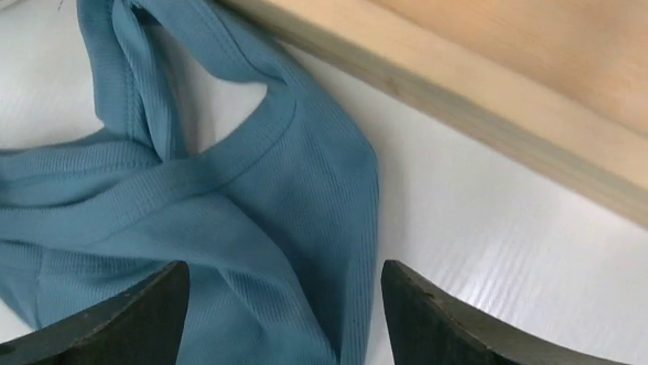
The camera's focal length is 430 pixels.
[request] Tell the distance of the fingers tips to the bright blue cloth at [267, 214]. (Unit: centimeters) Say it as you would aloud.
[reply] Seven centimetres
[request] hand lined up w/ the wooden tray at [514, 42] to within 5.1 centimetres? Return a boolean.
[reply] False
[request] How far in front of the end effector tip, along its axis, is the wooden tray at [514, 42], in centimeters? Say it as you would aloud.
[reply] Ten centimetres
